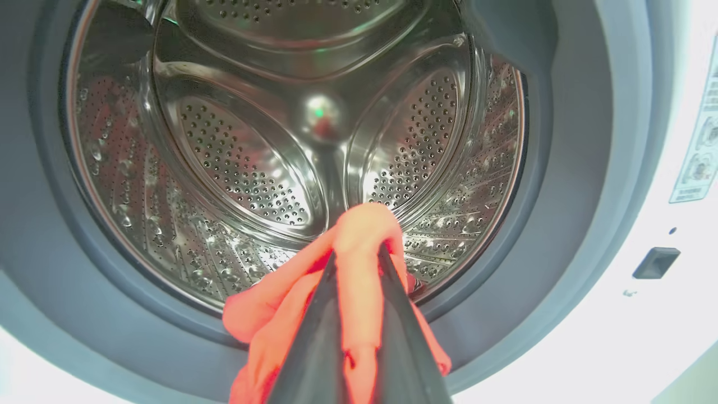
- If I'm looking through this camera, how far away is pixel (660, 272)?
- 13.6 centimeters.
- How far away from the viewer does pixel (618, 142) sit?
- 9.6 centimeters.
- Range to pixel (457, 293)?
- 20.1 centimeters.
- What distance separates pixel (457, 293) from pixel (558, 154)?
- 12.0 centimeters.
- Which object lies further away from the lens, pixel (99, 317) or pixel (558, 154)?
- Pixel (99, 317).
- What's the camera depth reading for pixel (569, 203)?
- 12.6 centimeters.
